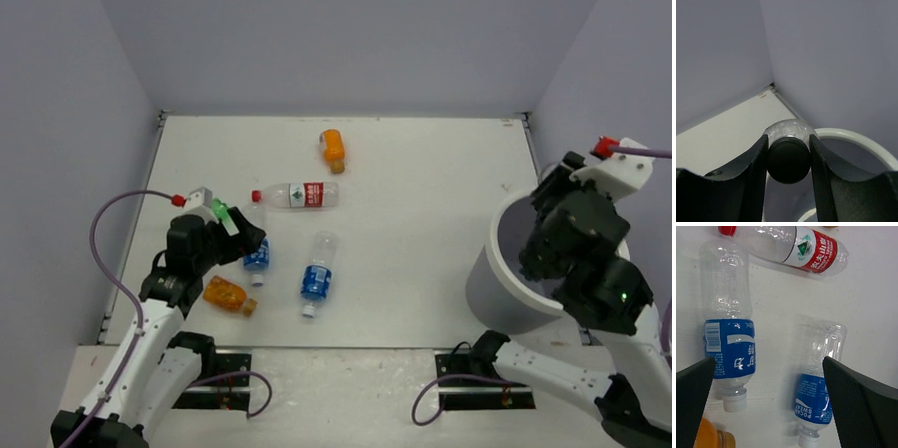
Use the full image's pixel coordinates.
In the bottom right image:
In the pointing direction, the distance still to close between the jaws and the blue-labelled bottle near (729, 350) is 1.8 in.
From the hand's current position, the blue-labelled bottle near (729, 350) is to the left.
